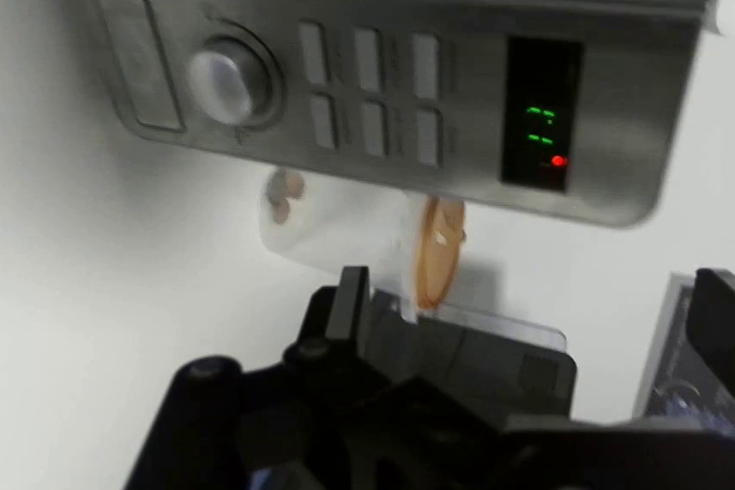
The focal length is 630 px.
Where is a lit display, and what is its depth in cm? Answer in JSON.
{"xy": [539, 86], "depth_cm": 19.7}
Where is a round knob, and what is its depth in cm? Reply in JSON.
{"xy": [226, 81], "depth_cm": 22.8}
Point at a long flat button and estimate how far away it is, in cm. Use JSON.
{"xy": [141, 61], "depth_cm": 25.2}
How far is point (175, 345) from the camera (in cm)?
36.9
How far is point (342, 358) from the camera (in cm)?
11.8
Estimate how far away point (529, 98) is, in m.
0.201
